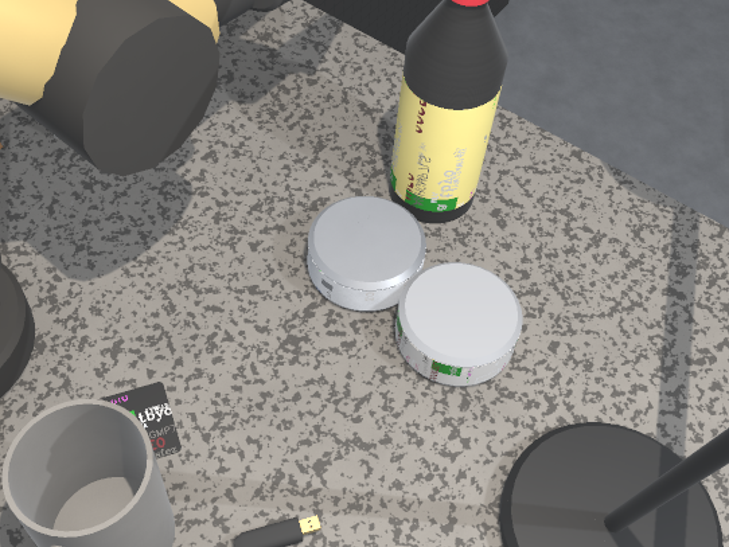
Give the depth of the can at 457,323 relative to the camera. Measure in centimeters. 61.5cm.
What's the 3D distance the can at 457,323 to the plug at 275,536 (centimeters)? 18.4cm.
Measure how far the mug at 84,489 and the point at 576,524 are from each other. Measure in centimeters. 30.4cm.
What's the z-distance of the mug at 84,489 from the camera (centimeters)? 56.4cm.
